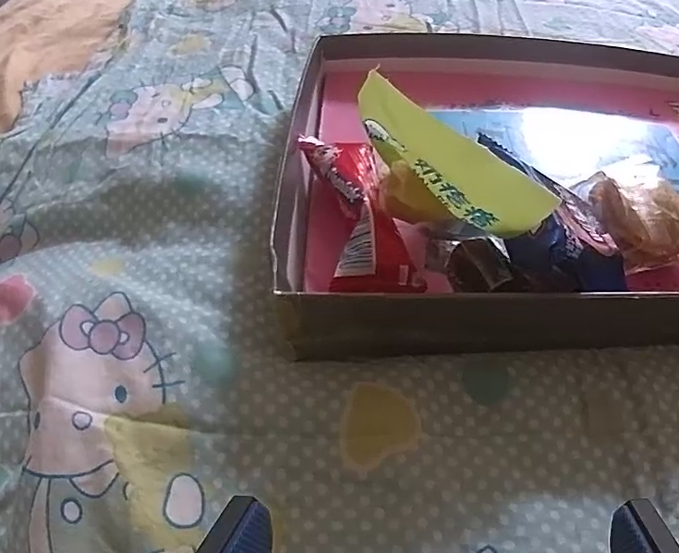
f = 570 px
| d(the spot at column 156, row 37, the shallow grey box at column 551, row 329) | 16 in. |
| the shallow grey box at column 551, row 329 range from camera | 8 in. |
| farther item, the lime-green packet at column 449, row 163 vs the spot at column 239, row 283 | The spot at column 239, row 283. |
